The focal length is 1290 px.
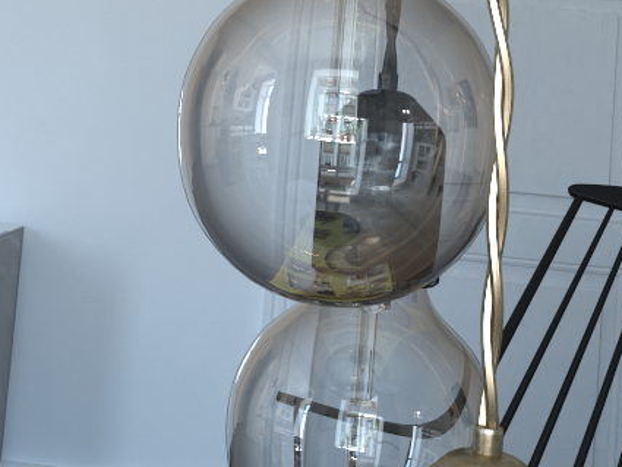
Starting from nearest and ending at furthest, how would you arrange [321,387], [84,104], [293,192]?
[293,192] < [321,387] < [84,104]

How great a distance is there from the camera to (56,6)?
3.40 metres

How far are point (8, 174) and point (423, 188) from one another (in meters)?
3.27

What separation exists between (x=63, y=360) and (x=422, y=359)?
3.21 metres

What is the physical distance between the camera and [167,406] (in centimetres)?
349

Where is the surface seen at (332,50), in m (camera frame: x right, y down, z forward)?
(0.00, -0.04, 0.27)

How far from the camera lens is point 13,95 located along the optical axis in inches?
134

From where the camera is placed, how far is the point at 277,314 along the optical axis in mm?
3448

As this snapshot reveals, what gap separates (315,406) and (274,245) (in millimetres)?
78

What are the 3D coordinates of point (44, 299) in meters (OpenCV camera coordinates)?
(-0.71, 0.18, 3.46)

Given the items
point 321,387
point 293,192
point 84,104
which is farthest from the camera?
point 84,104

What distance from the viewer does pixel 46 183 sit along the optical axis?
3432mm

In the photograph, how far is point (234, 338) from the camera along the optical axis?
137 inches

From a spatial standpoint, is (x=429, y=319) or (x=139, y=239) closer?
(x=429, y=319)

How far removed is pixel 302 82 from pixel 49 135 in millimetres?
3241

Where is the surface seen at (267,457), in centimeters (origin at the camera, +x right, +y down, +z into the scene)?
(-1, 6, 35)

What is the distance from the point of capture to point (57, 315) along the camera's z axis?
346 centimetres

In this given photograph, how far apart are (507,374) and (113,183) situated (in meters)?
1.13

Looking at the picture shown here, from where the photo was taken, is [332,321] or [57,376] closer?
[332,321]

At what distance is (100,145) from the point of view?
343cm

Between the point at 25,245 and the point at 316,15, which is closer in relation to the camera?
the point at 316,15

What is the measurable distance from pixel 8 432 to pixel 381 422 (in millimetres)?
3282

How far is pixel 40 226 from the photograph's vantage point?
3.44 meters
